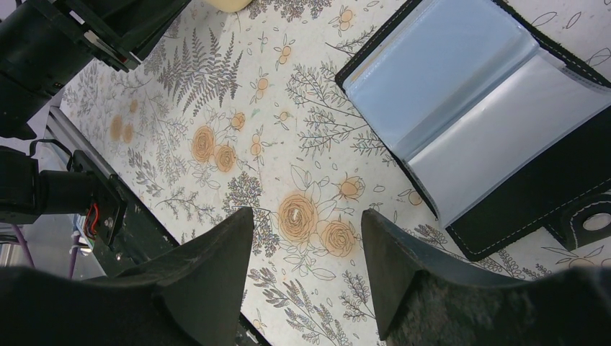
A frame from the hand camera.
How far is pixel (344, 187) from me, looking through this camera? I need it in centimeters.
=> 23.2 centimeters
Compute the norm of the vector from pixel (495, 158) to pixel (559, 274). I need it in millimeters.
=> 140 millimeters
